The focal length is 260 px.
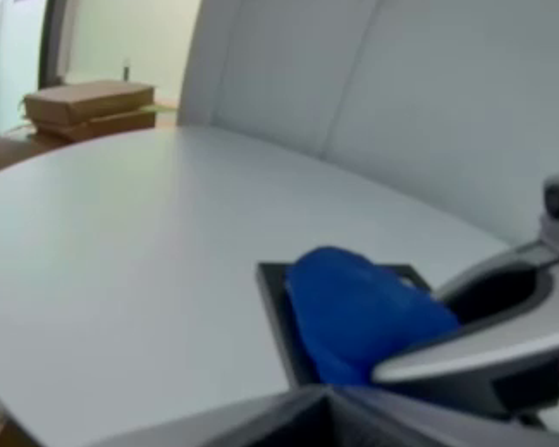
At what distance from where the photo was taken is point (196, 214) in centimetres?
25.1

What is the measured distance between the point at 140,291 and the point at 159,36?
1.10 metres

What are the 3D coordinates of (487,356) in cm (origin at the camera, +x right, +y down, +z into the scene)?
(6.6, 4.2, 6.0)

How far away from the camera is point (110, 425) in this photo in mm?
84

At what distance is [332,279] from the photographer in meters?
0.12

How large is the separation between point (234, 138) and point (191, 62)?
218mm

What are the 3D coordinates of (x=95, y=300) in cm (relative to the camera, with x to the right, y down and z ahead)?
(-11.3, 4.3, 14.0)

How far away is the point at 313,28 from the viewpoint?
0.51 meters

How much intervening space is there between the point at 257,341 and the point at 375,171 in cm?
54.9

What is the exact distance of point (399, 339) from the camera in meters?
0.09

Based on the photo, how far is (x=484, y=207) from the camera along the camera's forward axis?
54.3 cm

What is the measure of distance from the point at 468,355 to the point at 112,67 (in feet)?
4.49

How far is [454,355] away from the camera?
0.229 ft

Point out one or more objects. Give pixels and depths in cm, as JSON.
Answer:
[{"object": "table", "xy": [114, 232], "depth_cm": 20.0}]

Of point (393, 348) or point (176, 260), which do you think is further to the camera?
point (176, 260)

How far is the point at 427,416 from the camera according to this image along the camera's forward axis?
5.6 cm

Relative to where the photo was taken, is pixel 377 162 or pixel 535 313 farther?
pixel 377 162

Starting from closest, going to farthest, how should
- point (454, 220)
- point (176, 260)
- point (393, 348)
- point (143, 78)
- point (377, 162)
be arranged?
point (393, 348) → point (176, 260) → point (454, 220) → point (377, 162) → point (143, 78)
